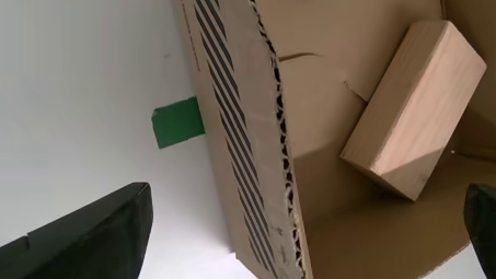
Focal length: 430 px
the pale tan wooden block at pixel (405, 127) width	0.068 m
